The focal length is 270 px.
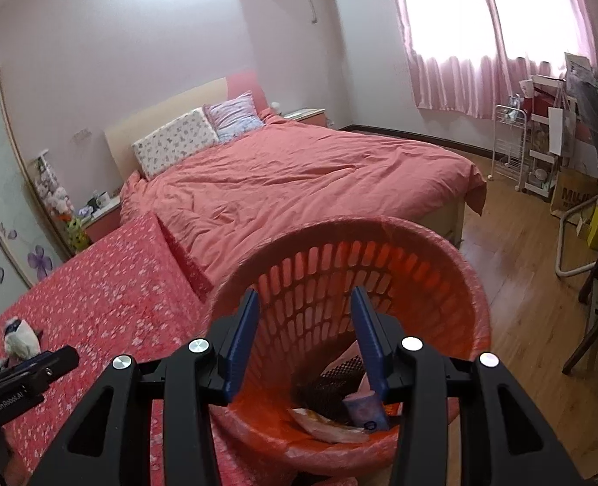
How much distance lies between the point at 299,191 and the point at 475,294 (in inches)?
32.53

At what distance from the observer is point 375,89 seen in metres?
2.382

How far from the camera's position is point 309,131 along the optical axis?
1.633 meters

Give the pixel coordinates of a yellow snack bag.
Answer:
[329, 420]

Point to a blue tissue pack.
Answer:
(365, 412)

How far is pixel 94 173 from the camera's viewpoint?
1.708 meters

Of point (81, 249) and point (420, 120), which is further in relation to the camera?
point (420, 120)

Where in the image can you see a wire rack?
(508, 141)

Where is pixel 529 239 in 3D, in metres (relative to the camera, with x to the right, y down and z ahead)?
(1.183, 0.001, 0.986)

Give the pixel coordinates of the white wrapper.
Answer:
[20, 333]

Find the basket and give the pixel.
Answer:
(350, 223)

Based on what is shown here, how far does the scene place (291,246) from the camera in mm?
333

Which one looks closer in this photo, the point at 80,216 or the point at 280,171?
the point at 280,171

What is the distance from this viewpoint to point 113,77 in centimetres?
146.5

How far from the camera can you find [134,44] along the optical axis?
1426 mm

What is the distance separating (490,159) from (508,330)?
163.2 centimetres

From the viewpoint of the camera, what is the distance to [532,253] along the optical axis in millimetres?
918

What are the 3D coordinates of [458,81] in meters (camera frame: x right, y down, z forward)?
(1.266, -1.267, 1.540)

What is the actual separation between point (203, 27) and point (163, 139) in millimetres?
1114

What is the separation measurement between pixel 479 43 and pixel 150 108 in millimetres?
2632

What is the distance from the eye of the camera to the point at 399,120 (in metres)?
2.369

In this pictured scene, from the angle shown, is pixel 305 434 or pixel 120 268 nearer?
pixel 305 434
